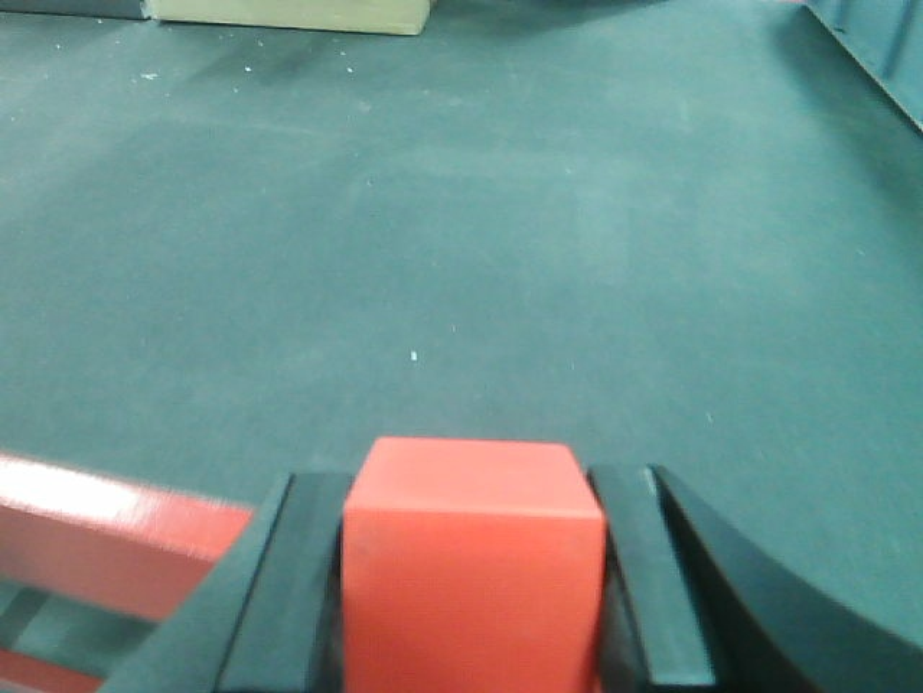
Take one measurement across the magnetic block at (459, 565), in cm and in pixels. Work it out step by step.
Physical size: about 3.5 cm
Opposite edges: (343, 565), (603, 565)
Size in pixels = 603 - 343 = 260 px
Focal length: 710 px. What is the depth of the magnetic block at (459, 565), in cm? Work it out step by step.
Distance = focal length * physical size / size in pixels = 710 * 3.5 / 260 = 9.6 cm
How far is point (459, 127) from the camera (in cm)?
85.8
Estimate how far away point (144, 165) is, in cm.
78.2
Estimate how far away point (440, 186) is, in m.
0.745
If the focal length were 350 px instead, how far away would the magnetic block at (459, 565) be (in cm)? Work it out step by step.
Distance = focal length * physical size / size in pixels = 350 * 3.5 / 260 = 4.7 cm
